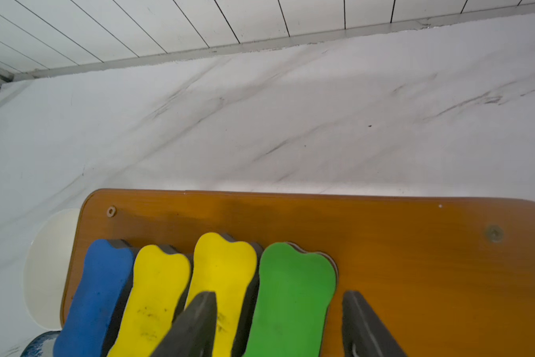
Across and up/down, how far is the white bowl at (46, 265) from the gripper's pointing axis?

The in-plane displacement from the gripper axis to the white bowl at (46, 265) amounts to 28.4 centimetres left and 17.0 centimetres down.

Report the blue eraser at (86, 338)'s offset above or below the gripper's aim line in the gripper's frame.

In gripper coordinates, the vertical correction needed to align with the blue eraser at (86, 338) is 7.0 centimetres down.

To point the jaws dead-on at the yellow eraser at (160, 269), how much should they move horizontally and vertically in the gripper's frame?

It's 6.9 centimetres left and 3.6 centimetres down in the gripper's frame.

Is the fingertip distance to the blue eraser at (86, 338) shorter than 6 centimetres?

no

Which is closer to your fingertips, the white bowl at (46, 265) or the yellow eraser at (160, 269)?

Closer one's the yellow eraser.

